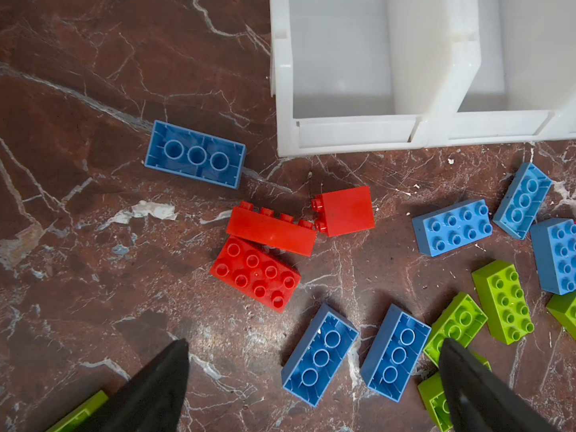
Q1. If the red lego near (342, 208) were pushed toward the right edge of the photo, would it get horizontally farther from the blue lego near (185, 153)?
A1. yes

Q2. If the robot visits the red lego near (342, 208) first and then the blue lego near (185, 153), which way does it travel between them, left or right?
A2. left

